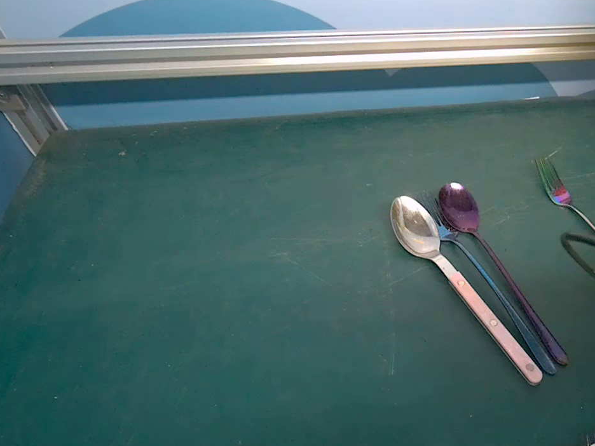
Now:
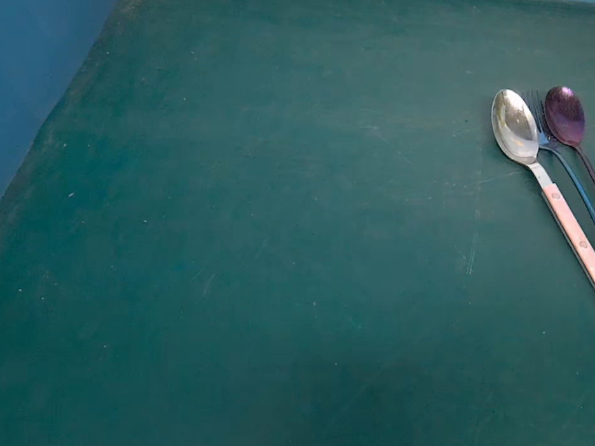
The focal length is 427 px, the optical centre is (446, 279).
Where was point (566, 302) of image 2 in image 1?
[486, 380]
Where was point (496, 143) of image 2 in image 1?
[400, 245]
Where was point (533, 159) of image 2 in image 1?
[435, 252]
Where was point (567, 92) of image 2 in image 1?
[456, 187]
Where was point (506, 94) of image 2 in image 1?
[401, 200]
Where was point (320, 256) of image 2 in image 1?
[241, 392]
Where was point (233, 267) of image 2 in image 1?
[152, 425]
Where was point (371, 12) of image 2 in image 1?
[273, 148]
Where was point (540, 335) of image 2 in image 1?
[467, 420]
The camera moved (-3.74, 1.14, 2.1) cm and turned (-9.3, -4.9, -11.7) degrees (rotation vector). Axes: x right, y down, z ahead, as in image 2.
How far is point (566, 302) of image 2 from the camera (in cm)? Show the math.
Same point in image 1: (486, 380)
Lens distortion: small, but non-square pixels can throw off triangulation
Estimated depth ≈ 30.8 cm
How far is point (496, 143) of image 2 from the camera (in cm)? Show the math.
Same point in image 1: (400, 245)
Lens distortion: small, but non-square pixels can throw off triangulation
Estimated depth ≈ 37.4 cm
